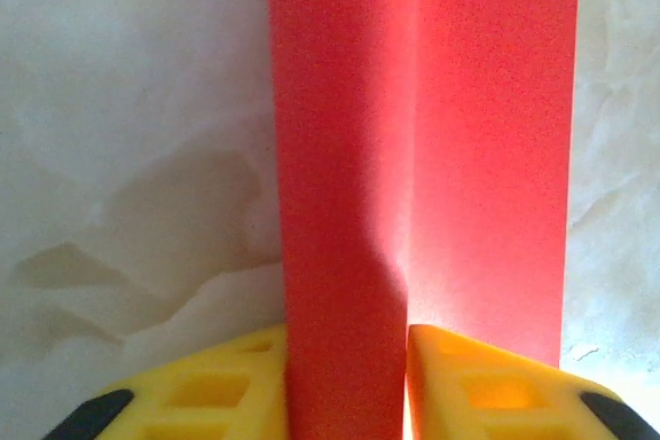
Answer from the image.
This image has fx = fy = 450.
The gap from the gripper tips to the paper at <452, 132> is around 0.049 m.
